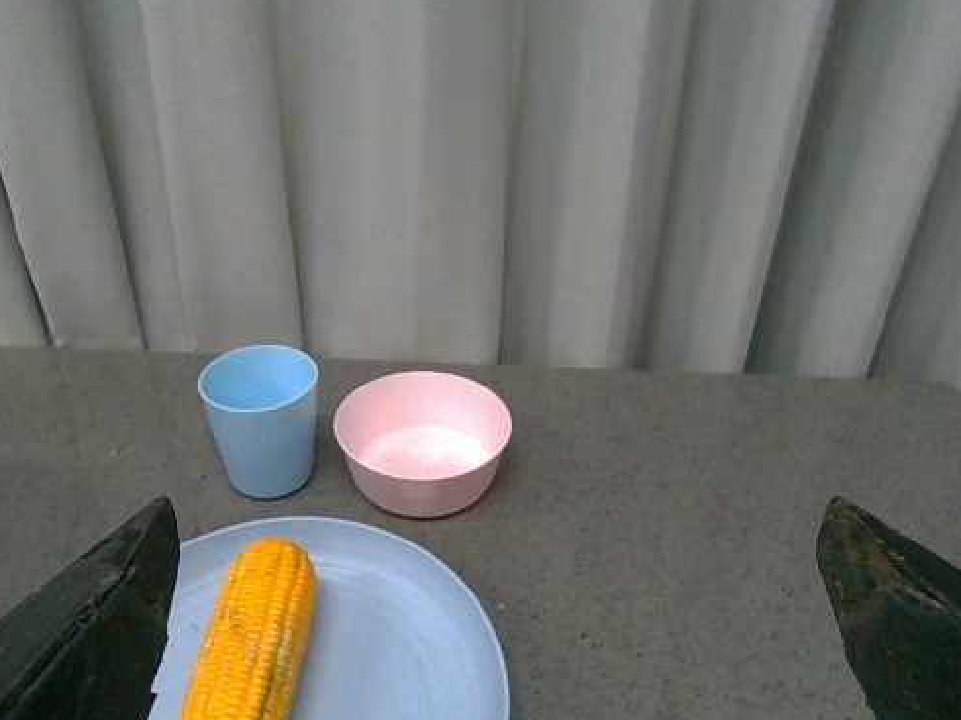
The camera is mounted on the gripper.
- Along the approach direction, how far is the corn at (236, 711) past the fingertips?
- About 13.8 cm.
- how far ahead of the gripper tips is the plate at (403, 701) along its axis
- About 17.4 cm.
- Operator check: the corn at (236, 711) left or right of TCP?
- Left.
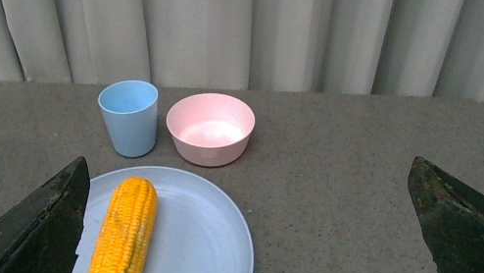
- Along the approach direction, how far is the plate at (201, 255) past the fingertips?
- About 17.7 cm.
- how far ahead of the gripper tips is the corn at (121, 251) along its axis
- About 15.0 cm.
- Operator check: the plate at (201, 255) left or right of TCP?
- Left.
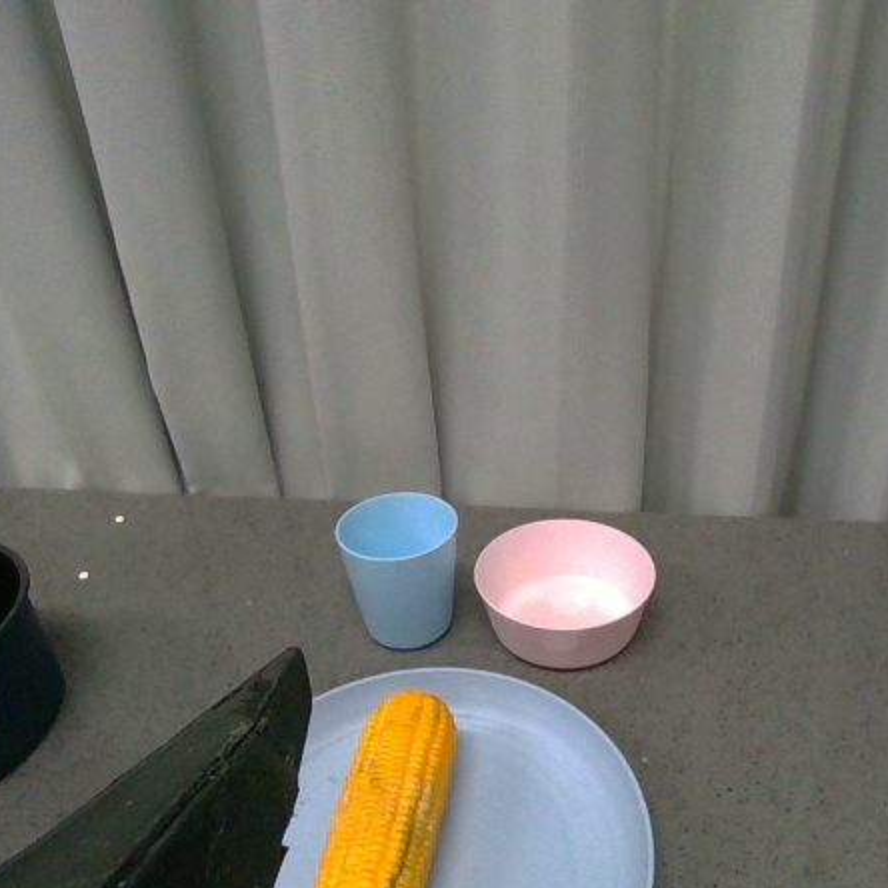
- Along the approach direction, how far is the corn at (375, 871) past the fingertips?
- About 13.4 cm.
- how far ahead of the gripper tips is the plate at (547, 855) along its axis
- About 17.3 cm.
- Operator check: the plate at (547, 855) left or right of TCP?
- Left.
